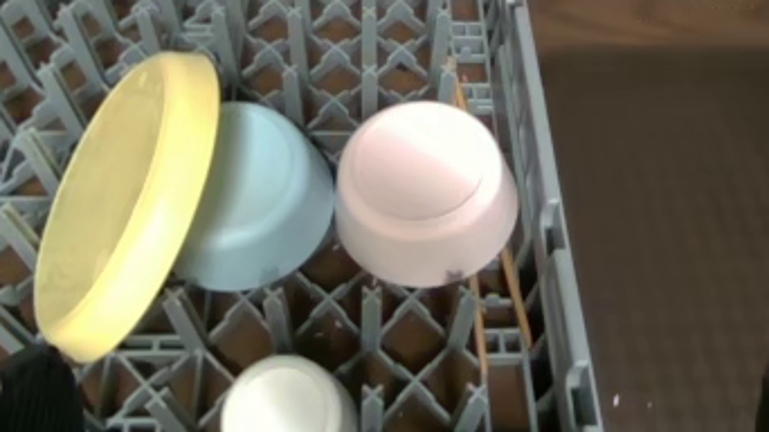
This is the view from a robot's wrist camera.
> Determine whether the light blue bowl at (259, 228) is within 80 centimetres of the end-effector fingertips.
Yes.
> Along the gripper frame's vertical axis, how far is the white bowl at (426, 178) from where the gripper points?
14.4 centimetres down.
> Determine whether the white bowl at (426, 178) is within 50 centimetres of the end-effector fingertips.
Yes.
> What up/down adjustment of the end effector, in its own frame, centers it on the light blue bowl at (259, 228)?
16.2 centimetres down.
